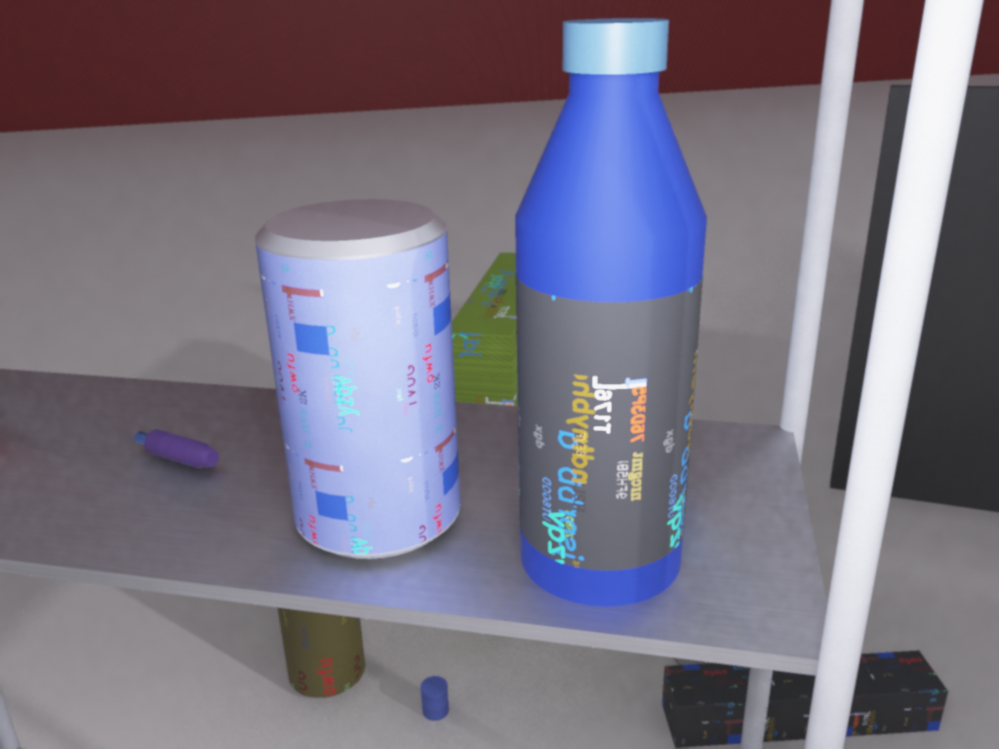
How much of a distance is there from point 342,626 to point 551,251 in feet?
1.602

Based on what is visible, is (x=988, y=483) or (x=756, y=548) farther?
(x=988, y=483)

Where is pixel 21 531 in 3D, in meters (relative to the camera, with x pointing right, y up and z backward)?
(-0.191, -0.063, -0.350)

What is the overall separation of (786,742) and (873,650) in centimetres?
13.7

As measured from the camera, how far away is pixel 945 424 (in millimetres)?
755

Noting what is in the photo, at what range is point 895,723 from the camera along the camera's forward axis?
64.0cm

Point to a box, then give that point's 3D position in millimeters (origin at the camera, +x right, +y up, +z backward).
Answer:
(876,705), at (272, -239, -632)

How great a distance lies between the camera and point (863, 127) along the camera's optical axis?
3121 mm

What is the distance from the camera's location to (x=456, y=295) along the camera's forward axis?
5.136 ft

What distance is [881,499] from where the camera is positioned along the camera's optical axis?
242 mm

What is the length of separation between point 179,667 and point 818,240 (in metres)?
0.612

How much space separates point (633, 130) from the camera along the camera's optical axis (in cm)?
24.7

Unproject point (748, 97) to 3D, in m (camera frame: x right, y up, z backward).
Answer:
(1.122, 1.250, -3.949)

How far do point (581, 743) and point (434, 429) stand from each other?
421 millimetres

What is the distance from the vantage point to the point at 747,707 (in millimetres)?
486

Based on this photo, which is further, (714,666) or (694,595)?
(714,666)

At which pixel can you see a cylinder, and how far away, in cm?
(434, 697), 65.7 cm

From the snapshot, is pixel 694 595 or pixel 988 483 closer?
pixel 694 595

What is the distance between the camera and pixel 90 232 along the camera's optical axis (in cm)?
202.7
